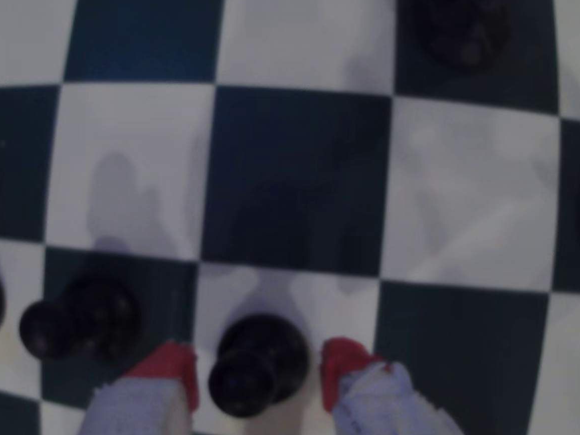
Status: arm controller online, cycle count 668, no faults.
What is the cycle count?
668 cycles
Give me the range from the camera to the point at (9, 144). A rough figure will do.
The depth is 129mm.
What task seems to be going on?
Picking up or placing a chess piece
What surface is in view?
A checkered chessboard
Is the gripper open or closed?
The gripper is open, with its two fingertips apart.
